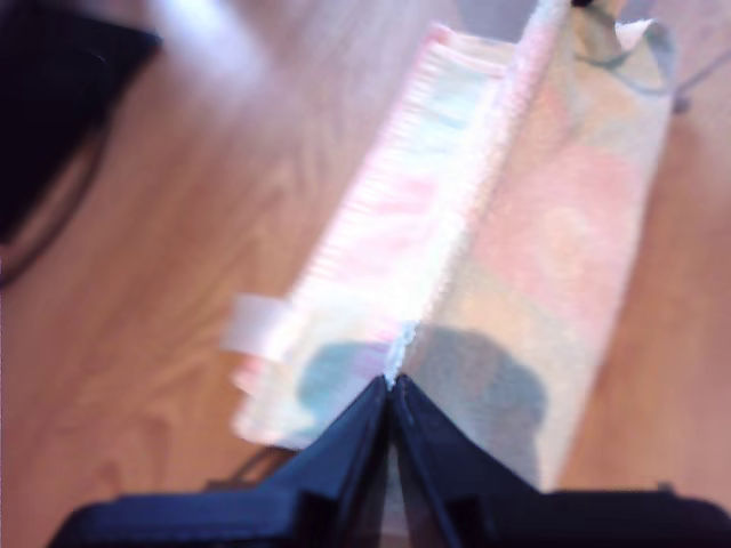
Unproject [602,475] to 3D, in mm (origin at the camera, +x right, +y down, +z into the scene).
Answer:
(87, 75, 198)

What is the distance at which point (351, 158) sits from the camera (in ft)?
0.950

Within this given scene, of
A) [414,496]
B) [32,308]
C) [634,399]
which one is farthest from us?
[32,308]

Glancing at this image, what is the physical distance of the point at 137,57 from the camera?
0.364 m

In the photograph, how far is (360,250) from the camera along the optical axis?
0.866ft

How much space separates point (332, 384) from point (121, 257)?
0.504 ft

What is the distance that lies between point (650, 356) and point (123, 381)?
0.247 metres

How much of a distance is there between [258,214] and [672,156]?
0.690ft

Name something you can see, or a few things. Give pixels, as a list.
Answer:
- towel (548, 228)

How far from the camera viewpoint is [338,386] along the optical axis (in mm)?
238

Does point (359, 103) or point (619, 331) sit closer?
point (619, 331)

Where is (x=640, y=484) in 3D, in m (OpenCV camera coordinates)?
(0.100, 0.076, 0.194)

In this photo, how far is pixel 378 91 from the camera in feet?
0.998

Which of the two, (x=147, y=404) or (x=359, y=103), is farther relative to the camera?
(x=359, y=103)

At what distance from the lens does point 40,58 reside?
38.3 cm

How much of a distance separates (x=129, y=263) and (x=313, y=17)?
0.647 ft

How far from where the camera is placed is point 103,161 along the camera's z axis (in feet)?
1.101

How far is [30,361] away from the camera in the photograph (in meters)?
0.286
